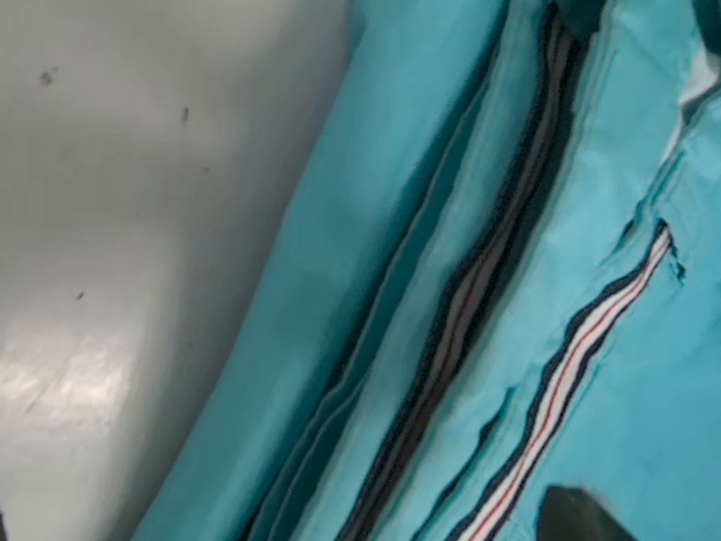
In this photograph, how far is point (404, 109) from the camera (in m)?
0.112

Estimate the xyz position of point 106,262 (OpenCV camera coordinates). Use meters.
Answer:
(-0.044, -0.001, 0.102)

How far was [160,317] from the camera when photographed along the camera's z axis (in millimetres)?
115

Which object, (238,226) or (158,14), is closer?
(158,14)

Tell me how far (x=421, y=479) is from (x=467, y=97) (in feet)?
0.212

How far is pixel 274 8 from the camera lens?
107mm

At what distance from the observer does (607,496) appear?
0.232 meters

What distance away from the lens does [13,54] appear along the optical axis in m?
0.078

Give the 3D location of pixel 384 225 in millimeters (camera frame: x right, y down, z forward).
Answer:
(4, -8, 117)

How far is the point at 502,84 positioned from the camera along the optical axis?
120 millimetres

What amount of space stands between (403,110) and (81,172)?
57 millimetres

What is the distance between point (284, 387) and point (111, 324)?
0.032 meters

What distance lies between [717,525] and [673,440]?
6.2 cm

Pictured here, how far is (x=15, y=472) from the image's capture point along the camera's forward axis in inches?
4.11

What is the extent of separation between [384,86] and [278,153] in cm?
2.5

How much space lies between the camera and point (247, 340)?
0.381 feet

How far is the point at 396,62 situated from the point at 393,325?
0.043m

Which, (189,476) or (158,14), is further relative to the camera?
(189,476)

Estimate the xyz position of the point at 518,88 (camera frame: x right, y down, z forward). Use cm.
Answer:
(2.9, -3.3, 12.1)

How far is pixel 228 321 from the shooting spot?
0.129m

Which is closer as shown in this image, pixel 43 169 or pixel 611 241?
pixel 43 169
